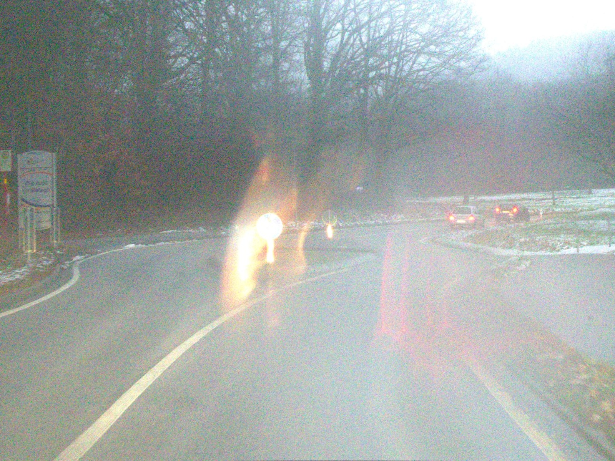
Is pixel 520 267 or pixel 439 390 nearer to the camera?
pixel 439 390

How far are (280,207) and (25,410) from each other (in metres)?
20.5

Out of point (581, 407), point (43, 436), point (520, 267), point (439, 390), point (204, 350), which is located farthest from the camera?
point (520, 267)

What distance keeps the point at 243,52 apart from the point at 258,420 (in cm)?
3127

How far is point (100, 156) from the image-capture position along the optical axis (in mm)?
58914

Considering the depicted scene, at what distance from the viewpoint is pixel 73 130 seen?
2080 inches

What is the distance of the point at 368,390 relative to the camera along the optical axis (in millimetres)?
10949

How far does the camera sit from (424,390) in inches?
430

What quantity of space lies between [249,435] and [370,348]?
526cm

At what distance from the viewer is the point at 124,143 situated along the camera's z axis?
192 ft

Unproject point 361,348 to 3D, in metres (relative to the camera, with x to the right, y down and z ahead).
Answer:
(0.58, 1.26, 14.16)

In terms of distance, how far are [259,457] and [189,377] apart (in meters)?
3.68

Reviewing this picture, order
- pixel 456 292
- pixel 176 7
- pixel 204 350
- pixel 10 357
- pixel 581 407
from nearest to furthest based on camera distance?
pixel 581 407 → pixel 10 357 → pixel 204 350 → pixel 456 292 → pixel 176 7

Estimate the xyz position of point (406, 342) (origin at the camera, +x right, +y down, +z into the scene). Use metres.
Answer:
(1.09, 1.23, 14.49)

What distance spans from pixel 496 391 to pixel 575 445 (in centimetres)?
266

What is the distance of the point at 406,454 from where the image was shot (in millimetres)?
8319

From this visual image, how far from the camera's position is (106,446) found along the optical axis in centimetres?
855

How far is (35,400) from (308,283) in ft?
51.6

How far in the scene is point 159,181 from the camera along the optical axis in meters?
61.8

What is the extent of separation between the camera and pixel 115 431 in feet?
30.3

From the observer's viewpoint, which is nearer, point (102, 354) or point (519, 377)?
point (519, 377)

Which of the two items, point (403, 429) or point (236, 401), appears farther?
point (236, 401)

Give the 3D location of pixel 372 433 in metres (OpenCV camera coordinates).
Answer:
(0.44, 1.37, 8.95)
